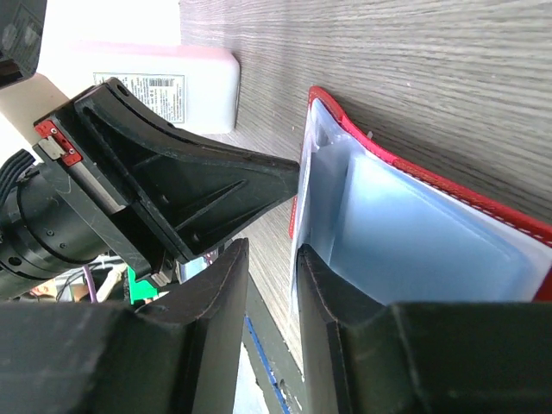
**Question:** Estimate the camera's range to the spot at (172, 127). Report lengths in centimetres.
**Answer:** 19.4

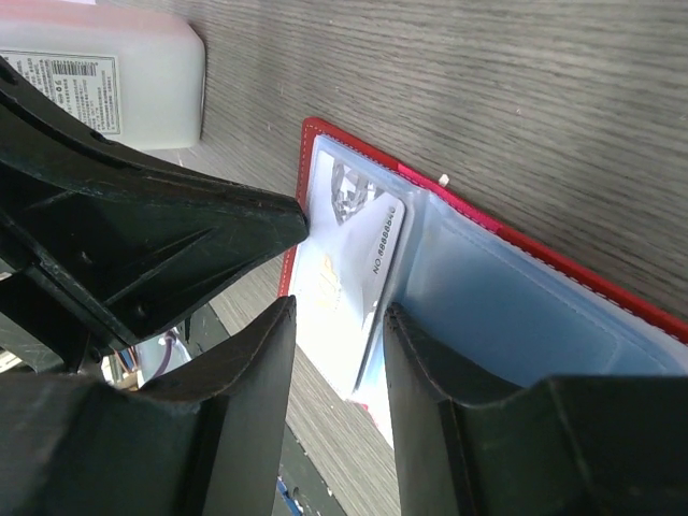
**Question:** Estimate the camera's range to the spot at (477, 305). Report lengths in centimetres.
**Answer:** 12.3

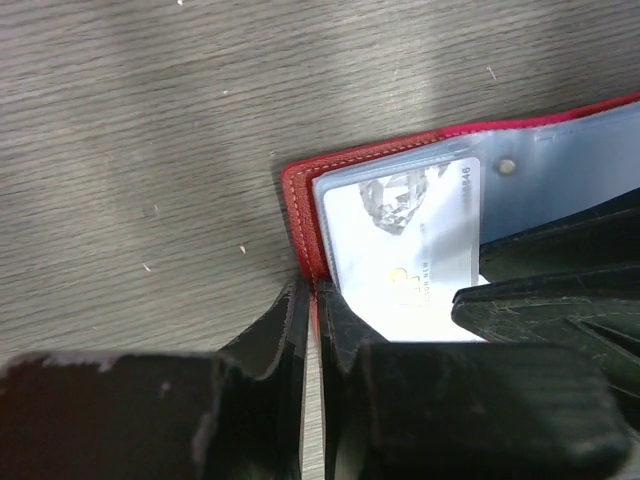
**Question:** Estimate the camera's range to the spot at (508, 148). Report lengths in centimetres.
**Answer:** 14.0

